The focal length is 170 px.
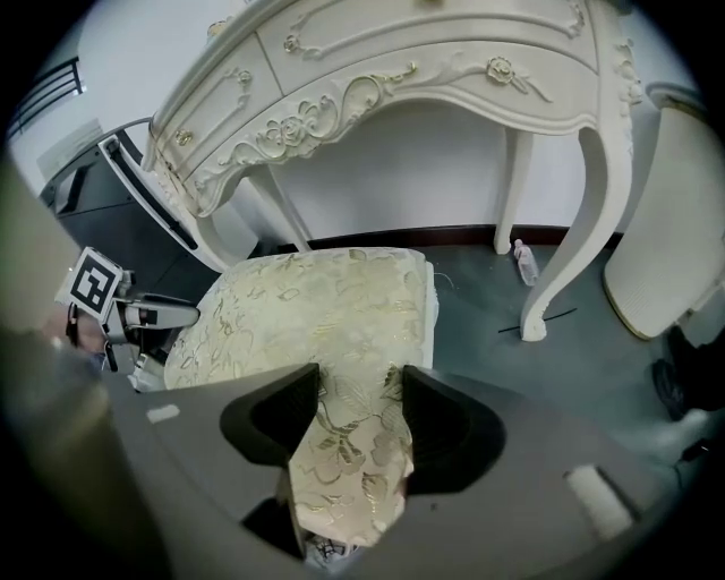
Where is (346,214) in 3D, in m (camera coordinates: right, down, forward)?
(-0.073, -0.295, 0.725)

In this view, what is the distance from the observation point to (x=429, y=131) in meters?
0.402

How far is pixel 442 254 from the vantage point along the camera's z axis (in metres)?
0.687

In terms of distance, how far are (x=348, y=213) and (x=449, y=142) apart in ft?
1.545

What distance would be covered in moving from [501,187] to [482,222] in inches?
6.42

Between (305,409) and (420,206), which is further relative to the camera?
(420,206)

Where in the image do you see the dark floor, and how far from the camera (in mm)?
(488, 313), 476 mm

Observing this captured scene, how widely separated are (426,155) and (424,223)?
27.1 cm

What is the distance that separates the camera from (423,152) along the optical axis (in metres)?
0.458

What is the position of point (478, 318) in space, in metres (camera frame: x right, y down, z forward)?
(0.368, 0.119, 0.477)

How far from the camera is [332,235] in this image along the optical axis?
840 millimetres

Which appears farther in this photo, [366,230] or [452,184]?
[366,230]

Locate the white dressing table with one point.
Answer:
(453, 79)

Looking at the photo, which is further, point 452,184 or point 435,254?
point 435,254

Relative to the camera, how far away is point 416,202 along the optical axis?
607mm

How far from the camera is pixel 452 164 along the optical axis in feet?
1.516

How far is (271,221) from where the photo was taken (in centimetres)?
74.6

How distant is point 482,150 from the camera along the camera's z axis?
15.39 inches

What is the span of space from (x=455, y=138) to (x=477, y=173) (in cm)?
14.1
